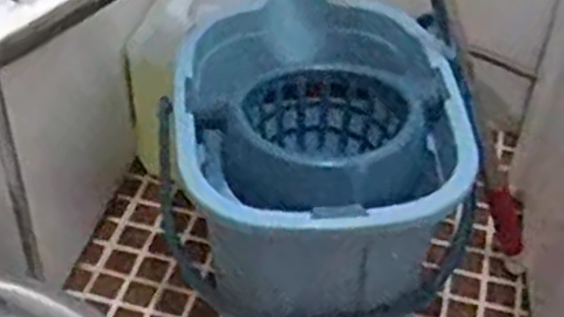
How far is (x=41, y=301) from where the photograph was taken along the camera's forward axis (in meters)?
0.833

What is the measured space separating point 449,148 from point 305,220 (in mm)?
170

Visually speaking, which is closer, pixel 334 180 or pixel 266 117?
pixel 334 180

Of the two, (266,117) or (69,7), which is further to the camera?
(266,117)

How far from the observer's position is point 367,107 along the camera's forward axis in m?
0.882

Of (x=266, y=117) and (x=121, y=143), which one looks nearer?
(x=266, y=117)

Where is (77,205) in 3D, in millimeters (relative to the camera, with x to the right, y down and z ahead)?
(-271, 62, 1105)

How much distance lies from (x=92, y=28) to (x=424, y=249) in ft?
1.633

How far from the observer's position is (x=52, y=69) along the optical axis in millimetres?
1032

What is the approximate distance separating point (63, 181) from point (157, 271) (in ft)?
0.560

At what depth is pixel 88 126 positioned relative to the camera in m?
1.085

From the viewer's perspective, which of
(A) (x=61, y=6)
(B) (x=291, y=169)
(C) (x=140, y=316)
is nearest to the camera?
(A) (x=61, y=6)

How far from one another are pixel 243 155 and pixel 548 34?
0.500 metres

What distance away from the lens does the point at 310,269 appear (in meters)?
1.001

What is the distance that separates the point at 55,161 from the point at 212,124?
0.998ft

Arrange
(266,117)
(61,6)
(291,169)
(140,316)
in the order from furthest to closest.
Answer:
(140,316)
(266,117)
(291,169)
(61,6)

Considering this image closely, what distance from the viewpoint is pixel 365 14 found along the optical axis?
39.66 inches

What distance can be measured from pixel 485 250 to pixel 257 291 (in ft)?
1.064

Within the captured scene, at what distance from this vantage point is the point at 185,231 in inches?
43.13

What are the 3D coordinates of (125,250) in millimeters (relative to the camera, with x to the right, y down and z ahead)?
(-205, 121, 1093)

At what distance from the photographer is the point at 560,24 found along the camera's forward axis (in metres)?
1.104

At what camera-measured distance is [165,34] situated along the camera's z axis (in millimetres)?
1060

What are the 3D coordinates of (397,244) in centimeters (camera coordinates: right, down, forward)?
(14.3, 10.8, 105.4)
